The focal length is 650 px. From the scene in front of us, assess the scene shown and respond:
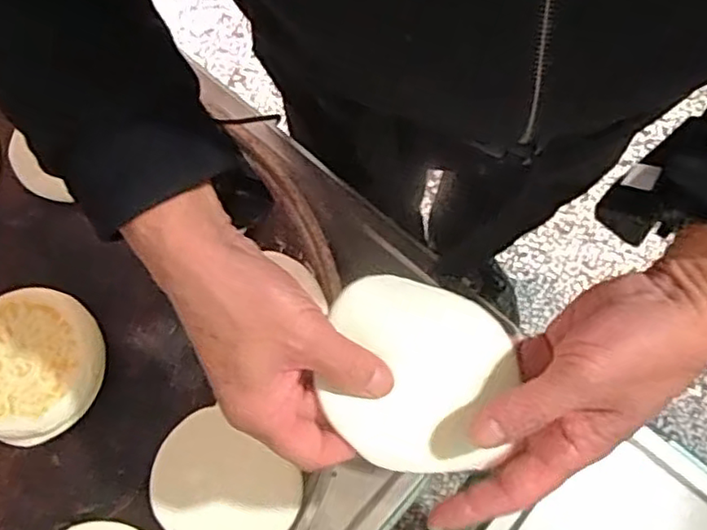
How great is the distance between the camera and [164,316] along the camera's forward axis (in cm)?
56.1

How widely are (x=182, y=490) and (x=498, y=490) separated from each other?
0.275m

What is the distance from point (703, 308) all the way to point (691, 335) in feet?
0.045

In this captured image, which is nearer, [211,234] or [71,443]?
[211,234]

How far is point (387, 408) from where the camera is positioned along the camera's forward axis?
352 mm

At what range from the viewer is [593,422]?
0.324 meters

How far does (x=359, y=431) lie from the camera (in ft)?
1.137

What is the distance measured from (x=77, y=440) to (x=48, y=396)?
55 mm

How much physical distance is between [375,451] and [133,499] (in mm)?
269

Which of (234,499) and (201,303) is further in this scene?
(234,499)

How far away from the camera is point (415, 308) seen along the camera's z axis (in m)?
0.377

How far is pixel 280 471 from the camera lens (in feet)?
1.684

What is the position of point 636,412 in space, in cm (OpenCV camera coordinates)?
(13.3, 7.1, 31.8)

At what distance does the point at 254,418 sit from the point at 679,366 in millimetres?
204

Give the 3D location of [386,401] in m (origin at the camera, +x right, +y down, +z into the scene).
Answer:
(0.017, 0.075, 0.353)

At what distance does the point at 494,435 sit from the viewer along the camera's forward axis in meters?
0.326

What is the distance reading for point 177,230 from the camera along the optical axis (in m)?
0.309

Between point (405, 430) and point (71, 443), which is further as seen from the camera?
point (71, 443)

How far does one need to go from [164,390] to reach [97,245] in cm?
14.3

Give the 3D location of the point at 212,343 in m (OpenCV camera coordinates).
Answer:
(-0.069, 0.038, 0.310)

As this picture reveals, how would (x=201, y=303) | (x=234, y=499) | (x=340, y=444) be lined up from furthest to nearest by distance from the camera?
(x=234, y=499) > (x=340, y=444) > (x=201, y=303)

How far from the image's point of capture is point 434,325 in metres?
0.375

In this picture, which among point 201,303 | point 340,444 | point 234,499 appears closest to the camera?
point 201,303
